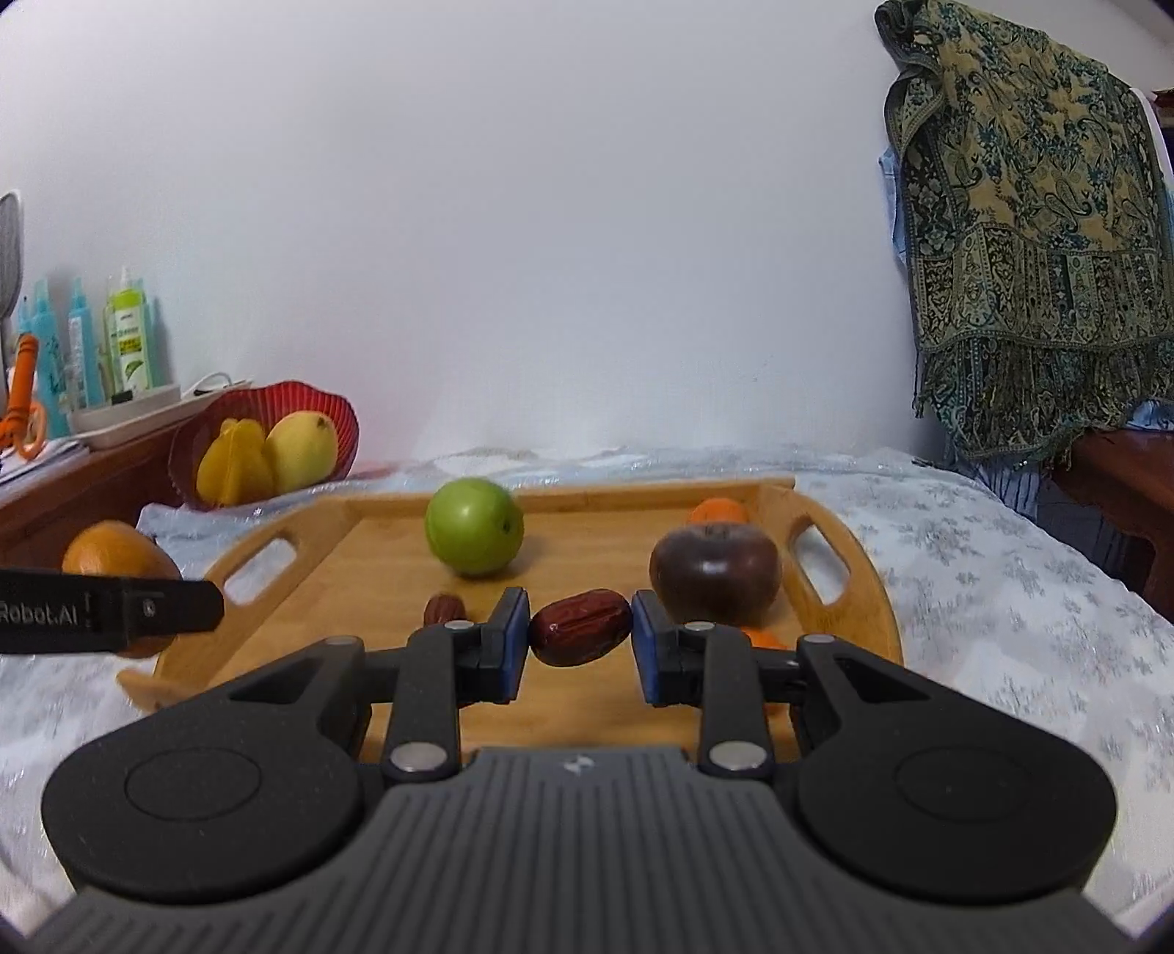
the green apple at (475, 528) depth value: 30.1 centimetres
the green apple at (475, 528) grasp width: 5.8 centimetres
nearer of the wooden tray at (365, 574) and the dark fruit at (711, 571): The dark fruit
